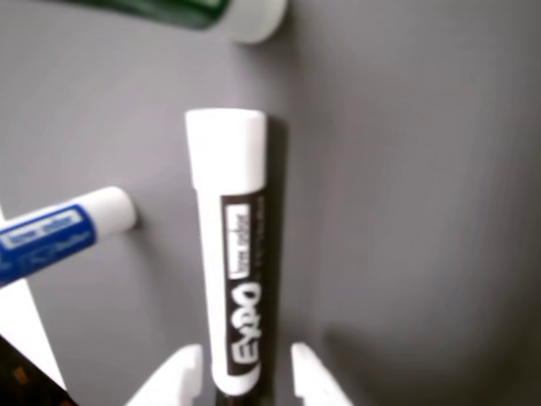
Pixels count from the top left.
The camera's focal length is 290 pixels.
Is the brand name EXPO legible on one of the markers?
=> Yes, it is legible.
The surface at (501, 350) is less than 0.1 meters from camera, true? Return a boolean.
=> true
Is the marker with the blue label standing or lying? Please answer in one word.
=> Lying
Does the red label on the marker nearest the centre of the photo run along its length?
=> The label does run along the marker's length, but it is black rather than red.
